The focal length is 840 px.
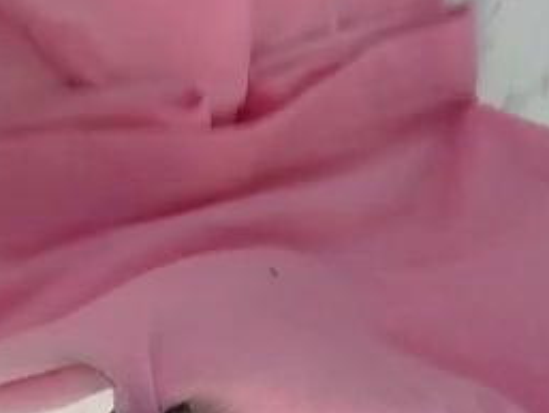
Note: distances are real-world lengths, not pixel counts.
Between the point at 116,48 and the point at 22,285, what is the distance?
7.5 cm

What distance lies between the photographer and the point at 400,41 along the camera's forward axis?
1.055 feet

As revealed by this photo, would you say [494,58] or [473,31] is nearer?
[473,31]

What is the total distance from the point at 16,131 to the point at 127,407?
0.12 meters

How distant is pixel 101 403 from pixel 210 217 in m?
0.09

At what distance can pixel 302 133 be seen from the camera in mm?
297

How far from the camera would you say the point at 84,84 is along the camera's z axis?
25.2cm

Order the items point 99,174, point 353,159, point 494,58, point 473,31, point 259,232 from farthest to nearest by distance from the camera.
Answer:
point 494,58 > point 473,31 > point 353,159 > point 259,232 > point 99,174

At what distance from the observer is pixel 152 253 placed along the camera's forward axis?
25.4cm

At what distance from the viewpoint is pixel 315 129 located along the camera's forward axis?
0.987ft

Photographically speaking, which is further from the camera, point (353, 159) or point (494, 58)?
point (494, 58)

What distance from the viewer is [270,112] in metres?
0.29

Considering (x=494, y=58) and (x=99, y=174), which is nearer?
(x=99, y=174)

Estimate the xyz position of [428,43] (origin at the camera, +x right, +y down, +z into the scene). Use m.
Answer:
(0.055, -0.059, 0.331)

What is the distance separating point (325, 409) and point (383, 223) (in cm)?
12.0

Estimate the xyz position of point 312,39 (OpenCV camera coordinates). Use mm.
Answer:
(12, -57, 305)

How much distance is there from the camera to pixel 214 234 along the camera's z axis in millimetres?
266

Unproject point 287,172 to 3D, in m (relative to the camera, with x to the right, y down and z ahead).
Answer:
(0.004, -0.011, 0.295)

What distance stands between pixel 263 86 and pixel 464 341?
0.11m

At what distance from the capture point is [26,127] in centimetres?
24.0

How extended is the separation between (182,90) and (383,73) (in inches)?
3.38

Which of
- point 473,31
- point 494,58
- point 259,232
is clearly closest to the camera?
point 259,232

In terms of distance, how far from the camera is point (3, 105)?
23.7cm
